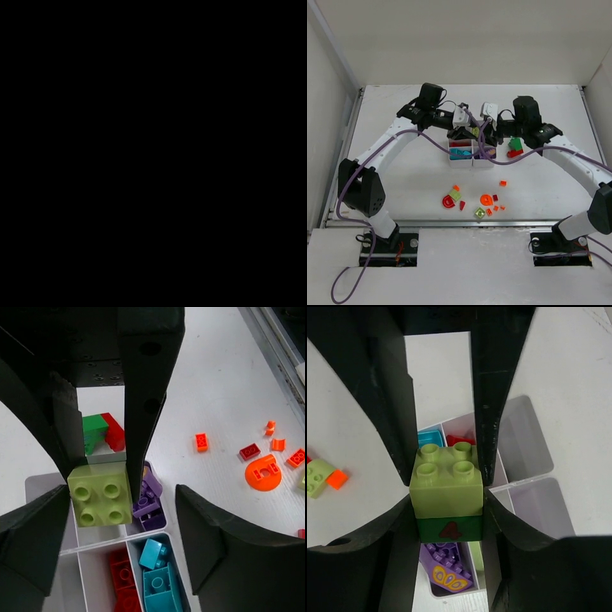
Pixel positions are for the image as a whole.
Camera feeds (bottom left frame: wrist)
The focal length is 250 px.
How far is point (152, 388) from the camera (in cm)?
10.3
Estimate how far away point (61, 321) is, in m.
0.089
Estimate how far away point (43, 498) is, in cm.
11.8
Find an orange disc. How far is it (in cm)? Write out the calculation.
Position in the image: (262, 473)
Endpoints: (256, 459), (270, 490)
Apparent span = √((270 − 256)² + (490 − 459)²) = 34 px
Actual span ≈ 4.6 cm
Distance from the camera = focal length × actual span / apparent span = 250 × 4.6 / 34 = 33.8 cm
